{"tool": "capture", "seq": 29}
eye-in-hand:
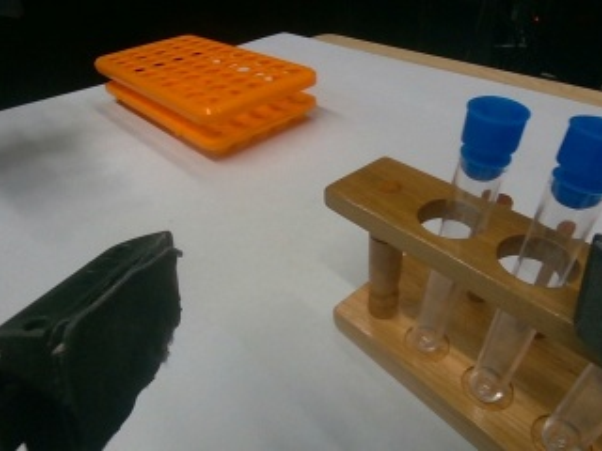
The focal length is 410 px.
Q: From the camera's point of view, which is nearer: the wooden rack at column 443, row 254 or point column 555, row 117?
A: The wooden rack at column 443, row 254 is closer to the camera.
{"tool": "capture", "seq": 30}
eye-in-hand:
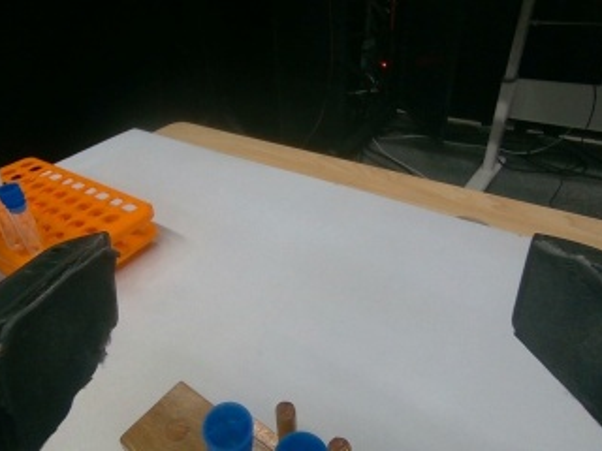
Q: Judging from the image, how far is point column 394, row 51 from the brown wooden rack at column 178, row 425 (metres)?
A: Roughly 2.17 meters in a straight line.
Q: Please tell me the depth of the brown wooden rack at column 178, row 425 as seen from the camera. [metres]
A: Somewhere near 0.17 meters.
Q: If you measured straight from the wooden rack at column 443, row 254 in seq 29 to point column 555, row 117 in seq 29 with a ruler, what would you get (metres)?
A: ~0.33 meters
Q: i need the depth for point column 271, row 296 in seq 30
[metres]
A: It's roughly 0.35 meters from the lens.
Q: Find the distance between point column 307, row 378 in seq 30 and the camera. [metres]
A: 0.28 meters or so.
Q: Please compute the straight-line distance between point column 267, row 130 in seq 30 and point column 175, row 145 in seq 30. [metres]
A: Approximately 1.14 meters.
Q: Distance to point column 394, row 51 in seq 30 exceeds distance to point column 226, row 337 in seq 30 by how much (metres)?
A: It's 1.74 meters farther away.
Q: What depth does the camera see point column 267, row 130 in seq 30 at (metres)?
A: It's 1.73 meters away.
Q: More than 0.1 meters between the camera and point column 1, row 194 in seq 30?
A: Yes
